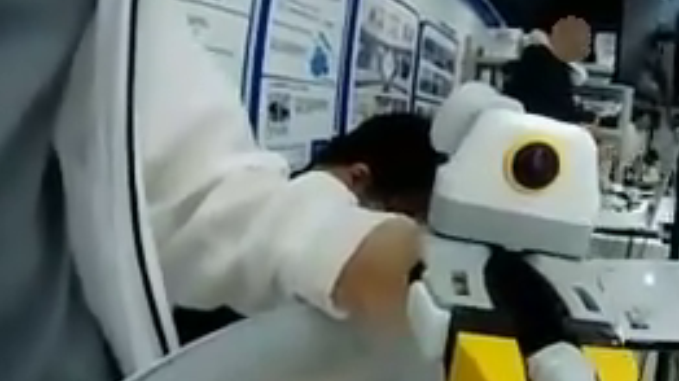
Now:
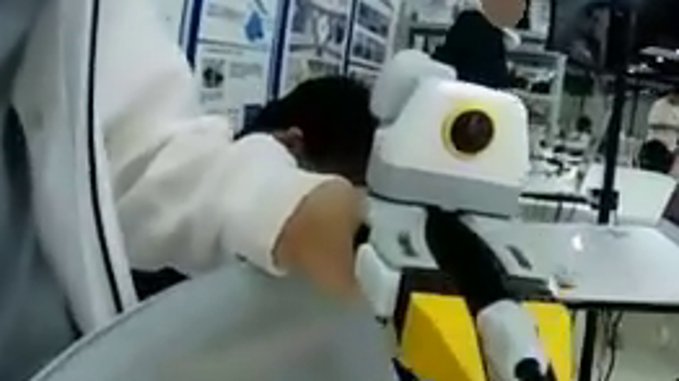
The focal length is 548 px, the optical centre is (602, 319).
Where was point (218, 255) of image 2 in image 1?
[276, 295]
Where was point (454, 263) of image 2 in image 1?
[512, 303]
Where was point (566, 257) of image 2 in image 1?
[638, 295]
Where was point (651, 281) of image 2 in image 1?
out of view
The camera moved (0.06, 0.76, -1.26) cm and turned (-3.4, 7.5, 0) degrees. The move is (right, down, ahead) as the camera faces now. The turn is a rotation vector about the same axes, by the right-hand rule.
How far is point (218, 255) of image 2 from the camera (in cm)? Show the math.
Same point in image 1: (276, 295)
Lens distortion: too large to triangulate
Depth by eye ≈ 28.7 cm
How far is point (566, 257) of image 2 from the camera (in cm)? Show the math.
Same point in image 1: (638, 295)
Lens distortion: small
Without the rotation = (638, 295) rotated by (3.4, -7.5, 0) degrees = (566, 262)
Parallax in y = 262 − 257 = 5 px, too small to triangulate
Depth by eye ≈ 69.8 cm
